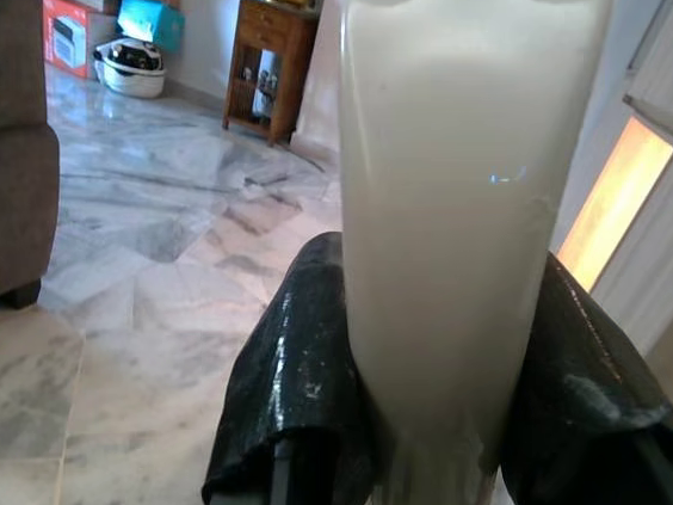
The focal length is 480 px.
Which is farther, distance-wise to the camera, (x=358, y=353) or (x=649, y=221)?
(x=649, y=221)

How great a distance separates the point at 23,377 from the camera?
102.4 centimetres

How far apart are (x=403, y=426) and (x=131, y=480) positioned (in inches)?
38.93

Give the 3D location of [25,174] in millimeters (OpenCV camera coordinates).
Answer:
(-608, -152, 976)

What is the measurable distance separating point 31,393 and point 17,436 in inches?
3.93

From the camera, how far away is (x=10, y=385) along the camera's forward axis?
1.00 metres

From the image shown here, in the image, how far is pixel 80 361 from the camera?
3.592 feet

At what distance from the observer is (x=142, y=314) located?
4.178ft

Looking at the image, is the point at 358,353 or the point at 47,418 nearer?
the point at 358,353

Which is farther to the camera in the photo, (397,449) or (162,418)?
(162,418)

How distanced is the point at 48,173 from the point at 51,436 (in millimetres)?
519

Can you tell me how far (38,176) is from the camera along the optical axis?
1.00 m

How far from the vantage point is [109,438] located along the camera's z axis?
94.8 centimetres

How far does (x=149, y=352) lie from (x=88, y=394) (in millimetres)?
169

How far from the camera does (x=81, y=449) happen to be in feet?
3.02

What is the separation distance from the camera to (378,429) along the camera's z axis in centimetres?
6.3

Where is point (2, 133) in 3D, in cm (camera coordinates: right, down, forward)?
(-61.4, -22.0, 92.1)

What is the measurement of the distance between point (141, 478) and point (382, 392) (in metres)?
0.99

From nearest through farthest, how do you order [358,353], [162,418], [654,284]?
[358,353]
[654,284]
[162,418]

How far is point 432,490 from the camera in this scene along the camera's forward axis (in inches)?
2.63

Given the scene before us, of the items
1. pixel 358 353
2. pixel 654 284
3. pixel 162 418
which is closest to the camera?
pixel 358 353

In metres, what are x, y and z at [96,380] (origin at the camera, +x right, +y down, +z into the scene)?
(-0.514, 0.274, 1.057)

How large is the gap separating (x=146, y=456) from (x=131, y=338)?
1.128 feet
